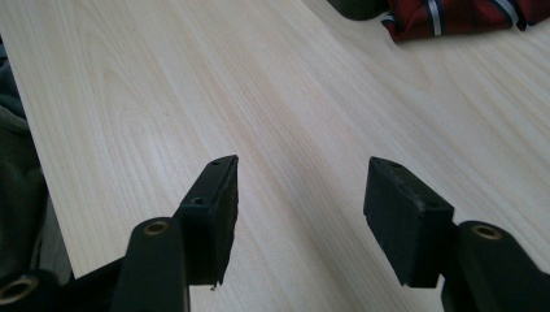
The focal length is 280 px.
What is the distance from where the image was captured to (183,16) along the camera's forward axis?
0.21 metres

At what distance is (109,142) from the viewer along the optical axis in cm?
19.0

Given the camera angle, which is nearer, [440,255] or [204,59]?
[440,255]

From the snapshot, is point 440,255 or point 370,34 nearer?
point 440,255

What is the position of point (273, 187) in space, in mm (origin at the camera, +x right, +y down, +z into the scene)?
(0, 18, 164)

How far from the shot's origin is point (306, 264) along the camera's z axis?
0.15 m

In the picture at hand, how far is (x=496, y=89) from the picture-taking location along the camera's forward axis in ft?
0.53

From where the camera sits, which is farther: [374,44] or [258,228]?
[374,44]

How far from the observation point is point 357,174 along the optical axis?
0.16 meters

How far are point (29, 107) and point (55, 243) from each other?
12.2 centimetres

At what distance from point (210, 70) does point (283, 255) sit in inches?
5.07

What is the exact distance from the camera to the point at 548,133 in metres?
0.15

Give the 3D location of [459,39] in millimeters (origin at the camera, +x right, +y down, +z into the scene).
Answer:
(114, -72, 172)

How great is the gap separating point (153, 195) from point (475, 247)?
16.4cm

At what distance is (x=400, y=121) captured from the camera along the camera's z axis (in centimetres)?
16.3

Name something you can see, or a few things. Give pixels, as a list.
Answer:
- red striped tie (465, 16)

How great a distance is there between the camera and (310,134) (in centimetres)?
16.9

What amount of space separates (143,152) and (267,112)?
0.09m
